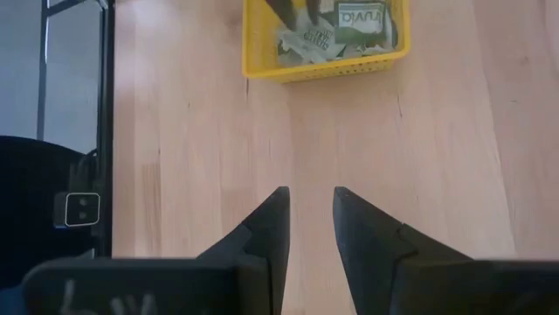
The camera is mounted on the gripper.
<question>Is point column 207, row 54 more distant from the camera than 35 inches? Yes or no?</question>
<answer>no</answer>
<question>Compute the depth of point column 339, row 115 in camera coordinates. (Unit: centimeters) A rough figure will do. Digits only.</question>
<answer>30</answer>
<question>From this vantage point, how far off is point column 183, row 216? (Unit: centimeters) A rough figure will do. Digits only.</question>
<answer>36</answer>
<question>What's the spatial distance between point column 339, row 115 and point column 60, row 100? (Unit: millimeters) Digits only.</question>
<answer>1711</answer>
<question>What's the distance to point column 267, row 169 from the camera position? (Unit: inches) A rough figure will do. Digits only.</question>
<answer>13</answer>
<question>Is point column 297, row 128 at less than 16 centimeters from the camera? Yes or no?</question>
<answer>no</answer>
